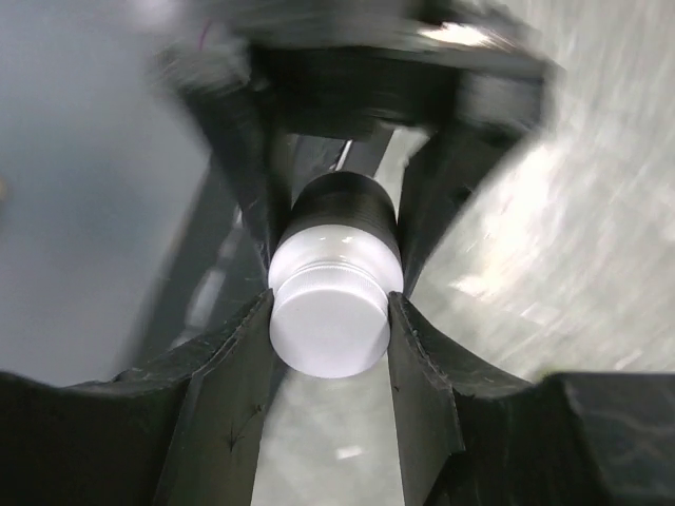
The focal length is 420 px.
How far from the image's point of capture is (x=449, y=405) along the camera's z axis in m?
0.06

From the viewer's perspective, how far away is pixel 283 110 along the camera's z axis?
147mm

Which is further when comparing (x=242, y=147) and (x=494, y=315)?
(x=494, y=315)

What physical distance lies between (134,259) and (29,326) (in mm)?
125

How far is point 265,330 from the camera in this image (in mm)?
126

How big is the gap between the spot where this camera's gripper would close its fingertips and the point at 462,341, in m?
0.24

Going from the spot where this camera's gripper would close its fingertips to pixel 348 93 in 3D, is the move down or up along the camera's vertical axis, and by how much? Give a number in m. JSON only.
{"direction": "up", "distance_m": 0.066}

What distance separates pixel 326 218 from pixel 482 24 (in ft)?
0.25

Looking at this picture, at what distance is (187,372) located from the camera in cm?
7.7

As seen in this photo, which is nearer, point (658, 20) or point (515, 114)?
point (515, 114)

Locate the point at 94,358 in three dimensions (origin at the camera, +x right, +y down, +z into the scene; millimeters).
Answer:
(-239, 103, 390)

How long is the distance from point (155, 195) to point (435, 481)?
406mm

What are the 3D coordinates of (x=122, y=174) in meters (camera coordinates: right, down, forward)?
(-0.226, -0.077, 0.418)

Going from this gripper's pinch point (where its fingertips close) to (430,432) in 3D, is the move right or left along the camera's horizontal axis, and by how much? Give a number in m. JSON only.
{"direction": "right", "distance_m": 0.019}

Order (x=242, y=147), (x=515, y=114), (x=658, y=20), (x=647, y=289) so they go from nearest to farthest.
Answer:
1. (x=515, y=114)
2. (x=242, y=147)
3. (x=647, y=289)
4. (x=658, y=20)

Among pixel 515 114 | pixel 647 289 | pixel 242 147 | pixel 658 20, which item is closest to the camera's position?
pixel 515 114

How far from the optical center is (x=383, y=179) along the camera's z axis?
38.7 centimetres

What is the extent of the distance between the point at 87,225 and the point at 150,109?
0.14 metres

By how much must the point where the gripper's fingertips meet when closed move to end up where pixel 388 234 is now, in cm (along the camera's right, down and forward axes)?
(2.1, -2.4, 0.5)

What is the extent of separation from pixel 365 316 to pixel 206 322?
293 millimetres

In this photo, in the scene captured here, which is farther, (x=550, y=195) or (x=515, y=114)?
(x=550, y=195)

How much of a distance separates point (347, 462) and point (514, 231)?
24.7 centimetres

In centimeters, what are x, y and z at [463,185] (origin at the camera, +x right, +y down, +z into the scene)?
(3.7, -2.1, 13.0)

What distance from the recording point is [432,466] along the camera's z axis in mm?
68

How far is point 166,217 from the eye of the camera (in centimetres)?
40.4

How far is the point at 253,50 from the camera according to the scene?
0.10 meters

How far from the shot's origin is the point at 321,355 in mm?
134
